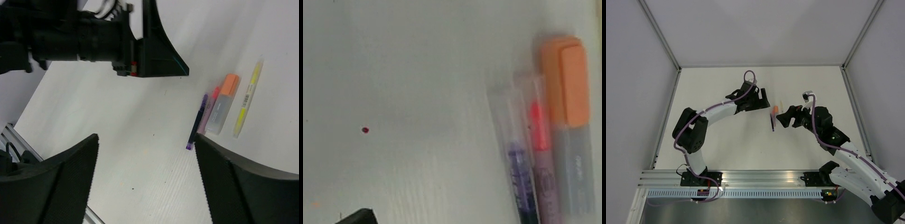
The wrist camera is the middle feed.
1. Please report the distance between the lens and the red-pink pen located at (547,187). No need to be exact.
23 cm
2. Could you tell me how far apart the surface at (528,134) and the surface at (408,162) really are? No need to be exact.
7 cm
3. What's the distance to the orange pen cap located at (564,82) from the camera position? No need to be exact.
22 cm
